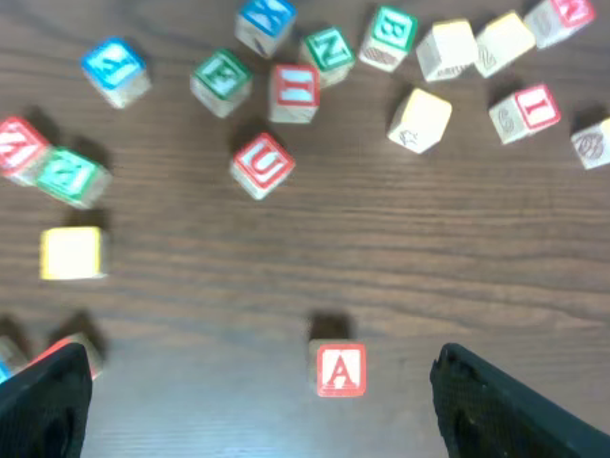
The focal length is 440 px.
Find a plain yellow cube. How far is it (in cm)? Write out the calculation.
Position in the image: (72, 255)
Endpoints: (42, 255), (102, 251)
Apparent size = √((102 - 42)² + (255 - 251)²) = 60 px
Physical size ≈ 3.4 cm
Depth = focal length × physical size / apparent size = 440 × 3.4 / 60 = 24.9 cm
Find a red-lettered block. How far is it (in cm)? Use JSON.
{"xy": [12, 147], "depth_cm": 27.4}
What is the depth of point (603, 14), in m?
0.372
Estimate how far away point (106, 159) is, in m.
0.309
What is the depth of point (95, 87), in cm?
31.7
